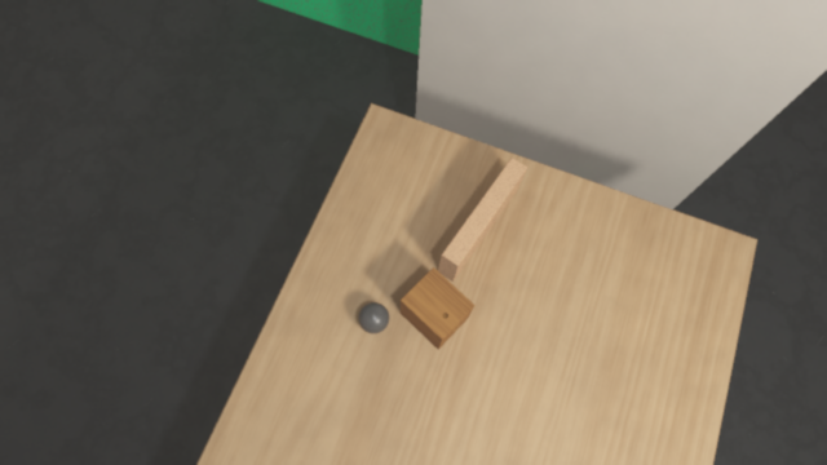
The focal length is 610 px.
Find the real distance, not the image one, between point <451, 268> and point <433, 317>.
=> 75 millimeters
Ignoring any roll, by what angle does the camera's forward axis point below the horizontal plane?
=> 69 degrees
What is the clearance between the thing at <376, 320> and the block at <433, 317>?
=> 15 millimeters
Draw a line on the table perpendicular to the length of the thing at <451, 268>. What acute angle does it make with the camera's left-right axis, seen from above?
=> 30 degrees
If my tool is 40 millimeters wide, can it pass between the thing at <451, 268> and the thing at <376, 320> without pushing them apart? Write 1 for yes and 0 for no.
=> 1
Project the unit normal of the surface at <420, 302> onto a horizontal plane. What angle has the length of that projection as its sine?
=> 0 degrees
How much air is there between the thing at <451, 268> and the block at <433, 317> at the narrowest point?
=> 18 millimeters
